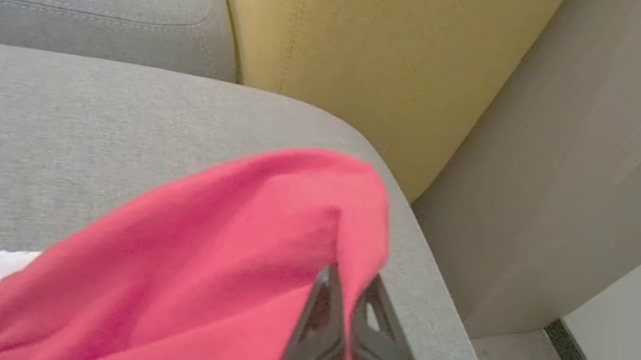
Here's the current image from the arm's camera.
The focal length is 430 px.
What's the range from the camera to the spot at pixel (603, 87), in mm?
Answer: That's 445 millimeters.
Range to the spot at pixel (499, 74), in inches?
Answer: Approximately 20.0 inches.
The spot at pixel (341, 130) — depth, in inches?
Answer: The depth is 15.1 inches.
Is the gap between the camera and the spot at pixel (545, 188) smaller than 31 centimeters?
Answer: No.
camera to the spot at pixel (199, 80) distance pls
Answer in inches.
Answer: Its depth is about 13.9 inches.
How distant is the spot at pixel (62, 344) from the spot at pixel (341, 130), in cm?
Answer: Looks like 28.8 centimeters.
